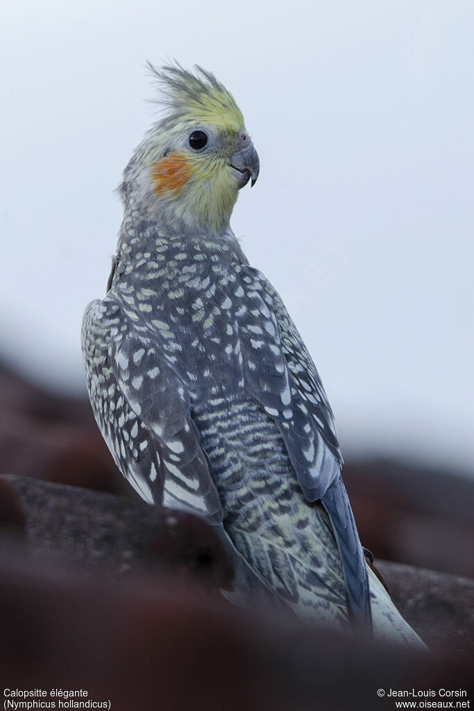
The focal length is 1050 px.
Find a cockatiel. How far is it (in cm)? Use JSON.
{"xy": [223, 372], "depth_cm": 30.6}
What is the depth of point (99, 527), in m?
0.264
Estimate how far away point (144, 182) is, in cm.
34.2
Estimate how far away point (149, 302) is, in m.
0.321
